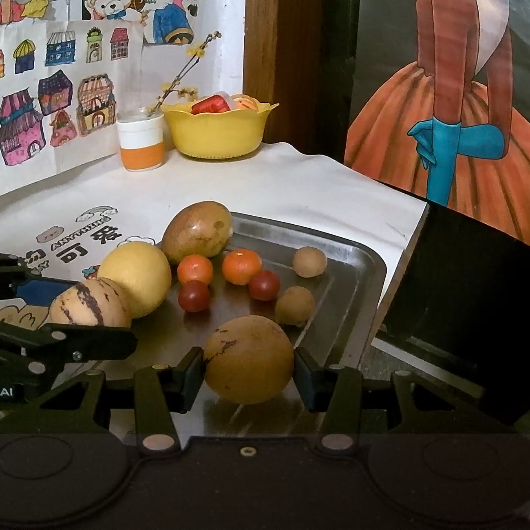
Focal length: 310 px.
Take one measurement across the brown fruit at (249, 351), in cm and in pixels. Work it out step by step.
Real span ≈ 4.1 cm
Edge pixels: (249, 315), (249, 404)
Span in the image = 404 - 315 = 89 px
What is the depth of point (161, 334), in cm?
21.2
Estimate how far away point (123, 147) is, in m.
0.458
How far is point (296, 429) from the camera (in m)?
0.154
